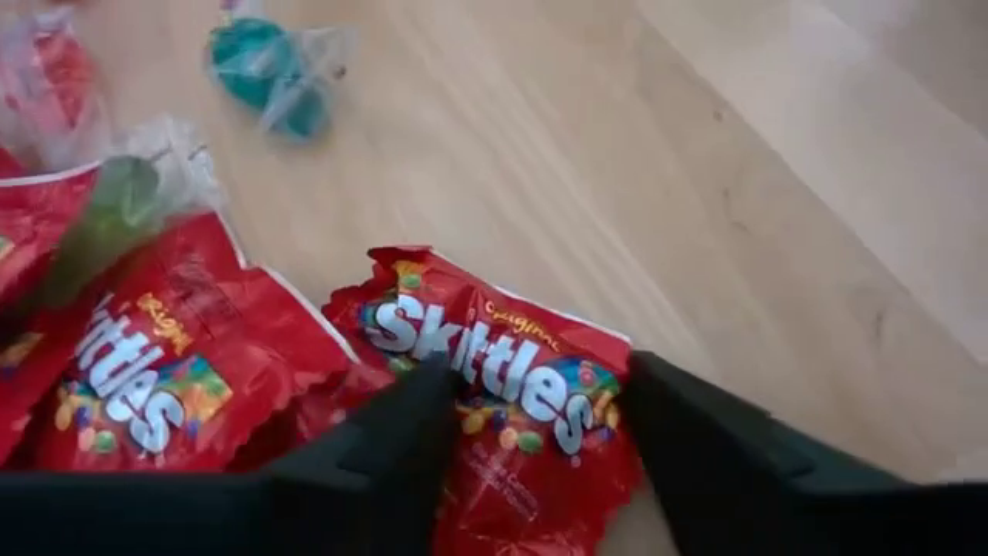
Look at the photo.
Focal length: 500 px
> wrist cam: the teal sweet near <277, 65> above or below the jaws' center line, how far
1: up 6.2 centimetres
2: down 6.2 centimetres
1
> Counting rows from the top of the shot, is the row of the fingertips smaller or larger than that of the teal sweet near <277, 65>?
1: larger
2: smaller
1
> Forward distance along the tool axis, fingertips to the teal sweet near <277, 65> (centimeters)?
2.8 centimetres
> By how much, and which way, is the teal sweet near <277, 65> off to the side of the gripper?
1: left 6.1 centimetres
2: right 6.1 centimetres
1
